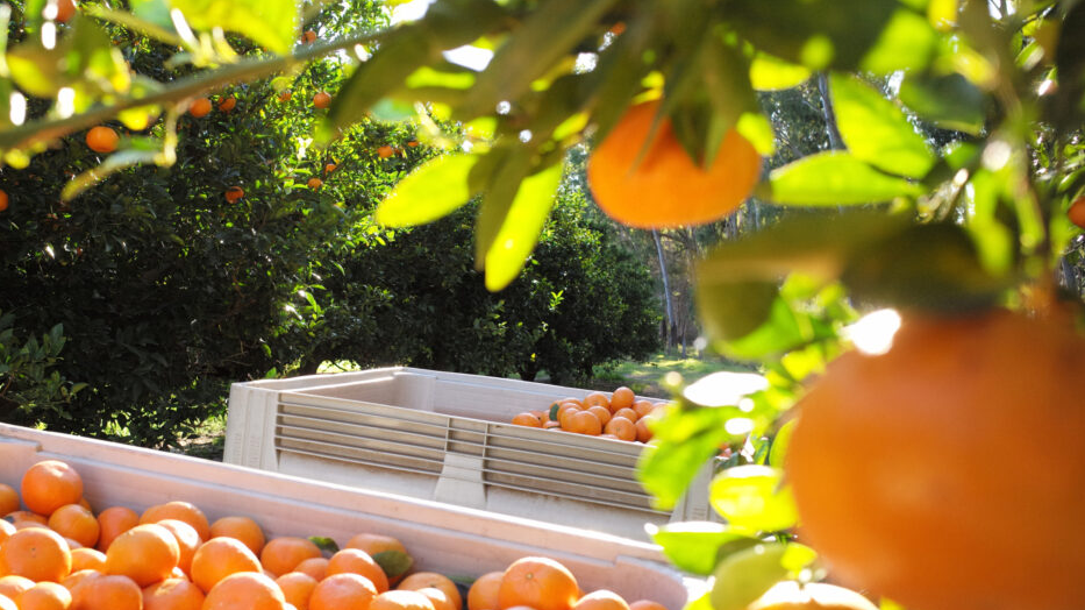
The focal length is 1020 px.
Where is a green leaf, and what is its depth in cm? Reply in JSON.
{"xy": [835, 182], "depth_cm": 39.5}
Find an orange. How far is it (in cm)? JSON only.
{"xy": [668, 174], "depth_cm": 40.2}
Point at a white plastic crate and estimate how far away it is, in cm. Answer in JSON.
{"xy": [445, 448], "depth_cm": 224.4}
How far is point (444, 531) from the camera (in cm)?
150.1
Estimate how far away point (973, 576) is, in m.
0.292
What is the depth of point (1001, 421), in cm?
28.3
